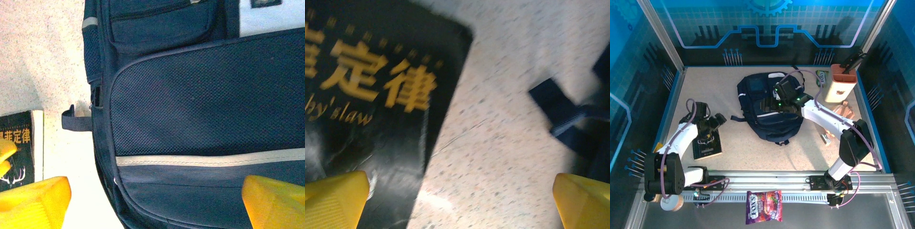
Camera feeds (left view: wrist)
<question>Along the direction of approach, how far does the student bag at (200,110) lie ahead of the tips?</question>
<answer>Around 8.5cm.</answer>
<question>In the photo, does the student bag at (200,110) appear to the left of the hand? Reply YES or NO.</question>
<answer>NO.</answer>
